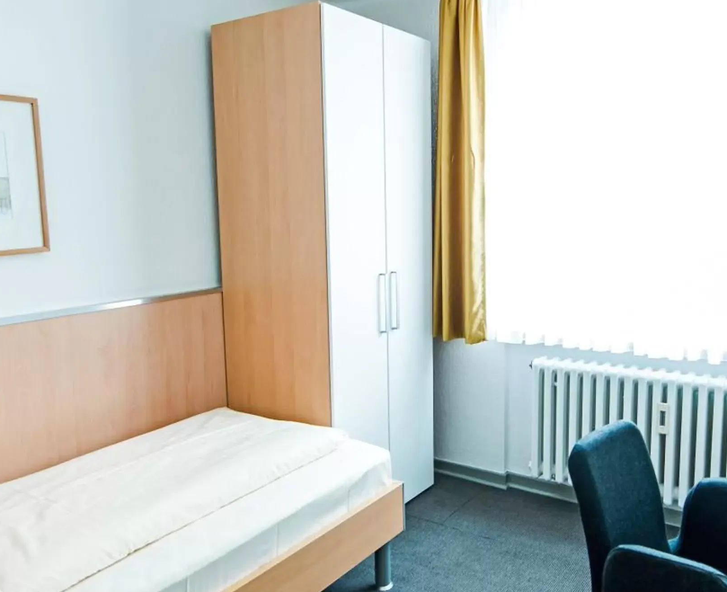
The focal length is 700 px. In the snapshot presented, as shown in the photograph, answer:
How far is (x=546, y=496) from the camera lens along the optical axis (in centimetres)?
358

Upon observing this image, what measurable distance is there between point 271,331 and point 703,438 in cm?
195

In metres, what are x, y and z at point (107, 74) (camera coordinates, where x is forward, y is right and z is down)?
(2.84, -1.01, -0.88)

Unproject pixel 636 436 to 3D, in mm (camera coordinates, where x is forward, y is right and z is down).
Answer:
(2032, 808, 415)

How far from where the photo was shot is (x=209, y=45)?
3.23 m

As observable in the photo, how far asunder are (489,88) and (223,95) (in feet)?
4.18

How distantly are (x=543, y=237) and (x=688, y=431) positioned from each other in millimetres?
1088

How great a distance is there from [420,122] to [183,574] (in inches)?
93.8

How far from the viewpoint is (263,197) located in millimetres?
3099

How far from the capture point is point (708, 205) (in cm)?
290

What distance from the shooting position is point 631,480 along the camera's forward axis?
1955 millimetres

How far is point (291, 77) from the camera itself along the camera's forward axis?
2.93 meters

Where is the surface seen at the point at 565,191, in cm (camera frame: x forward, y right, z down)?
(327, 95, -49)

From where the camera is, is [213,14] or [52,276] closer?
[52,276]

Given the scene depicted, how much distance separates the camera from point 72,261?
2748 mm

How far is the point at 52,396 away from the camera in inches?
106

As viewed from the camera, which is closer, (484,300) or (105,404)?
(105,404)

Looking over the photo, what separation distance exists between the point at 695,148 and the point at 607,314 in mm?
815

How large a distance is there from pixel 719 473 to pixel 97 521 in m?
2.47

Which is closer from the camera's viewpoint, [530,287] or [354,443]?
[354,443]

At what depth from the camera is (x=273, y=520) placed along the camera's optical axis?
222cm
